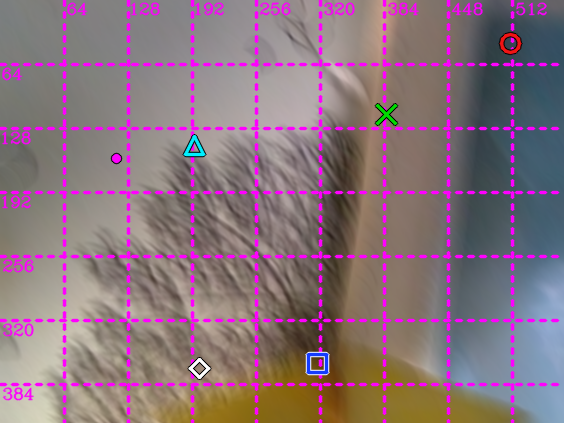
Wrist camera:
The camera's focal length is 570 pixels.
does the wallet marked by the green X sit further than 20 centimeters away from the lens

no

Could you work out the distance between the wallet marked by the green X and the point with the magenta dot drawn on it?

approx 4.0 centimeters

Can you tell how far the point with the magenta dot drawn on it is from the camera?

Roughly 7.5 centimeters from the viewpoint.

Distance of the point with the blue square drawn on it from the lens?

Looks like 8.8 centimeters.

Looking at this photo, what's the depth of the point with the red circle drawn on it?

Approximately 9.2 centimeters.

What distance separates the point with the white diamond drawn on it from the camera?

It's roughly 8.6 centimeters from the lens.

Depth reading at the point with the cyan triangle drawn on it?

I'd estimate 7.9 centimeters.

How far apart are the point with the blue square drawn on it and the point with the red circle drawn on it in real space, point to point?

Straight line: 6.1 centimeters.

